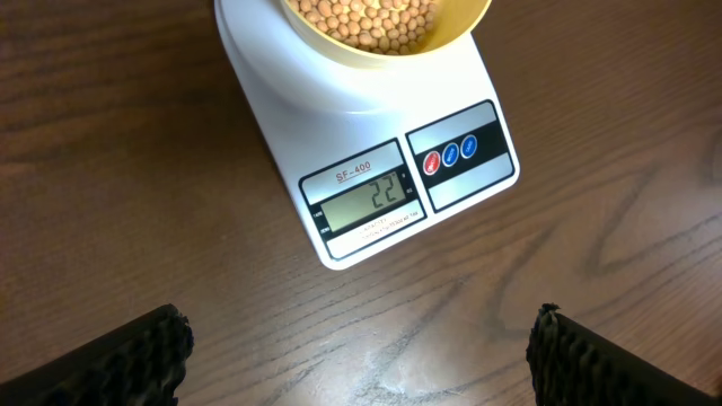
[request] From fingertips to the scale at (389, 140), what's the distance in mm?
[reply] 153 mm.
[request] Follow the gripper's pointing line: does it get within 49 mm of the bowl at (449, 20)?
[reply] No.
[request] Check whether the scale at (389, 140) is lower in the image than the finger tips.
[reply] No.
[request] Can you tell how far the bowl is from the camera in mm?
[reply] 194 mm.
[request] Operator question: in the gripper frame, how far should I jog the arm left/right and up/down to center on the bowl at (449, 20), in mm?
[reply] Right: 45 mm, then up: 74 mm.
